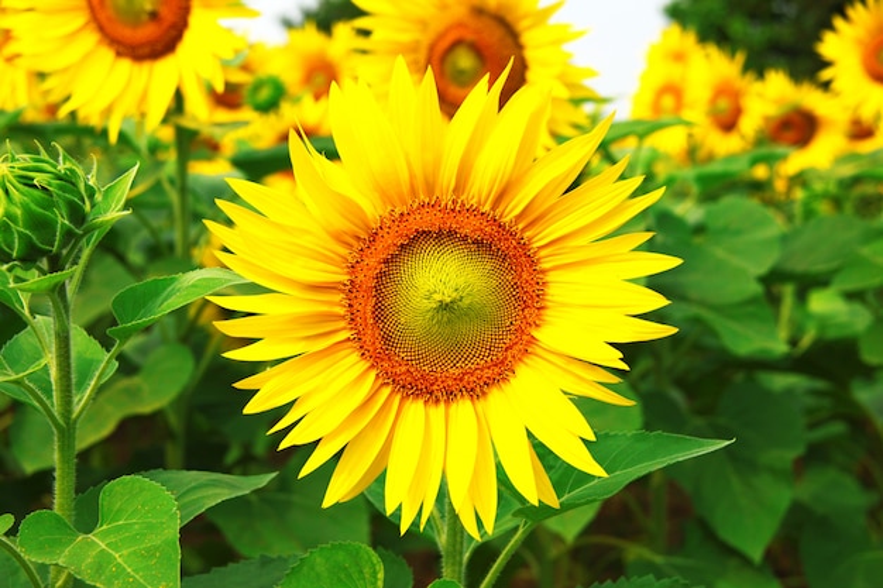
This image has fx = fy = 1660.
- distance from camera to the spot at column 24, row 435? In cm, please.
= 98
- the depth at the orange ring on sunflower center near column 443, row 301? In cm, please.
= 69
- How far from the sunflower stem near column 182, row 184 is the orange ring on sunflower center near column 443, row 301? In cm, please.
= 44
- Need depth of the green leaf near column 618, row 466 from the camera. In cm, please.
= 68
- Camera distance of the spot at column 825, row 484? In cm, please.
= 133
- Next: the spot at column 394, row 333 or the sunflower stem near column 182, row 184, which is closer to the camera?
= spot at column 394, row 333
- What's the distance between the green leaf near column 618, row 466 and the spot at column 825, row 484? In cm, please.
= 70
